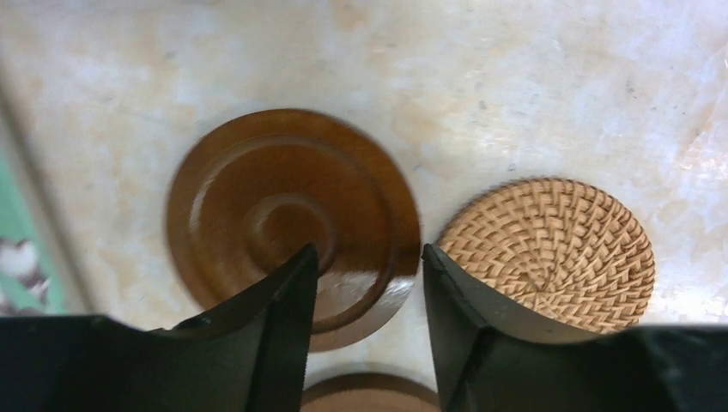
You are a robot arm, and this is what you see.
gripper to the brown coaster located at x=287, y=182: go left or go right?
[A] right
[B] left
[B]
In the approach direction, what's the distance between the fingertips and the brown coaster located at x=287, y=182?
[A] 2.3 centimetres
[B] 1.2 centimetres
[A]
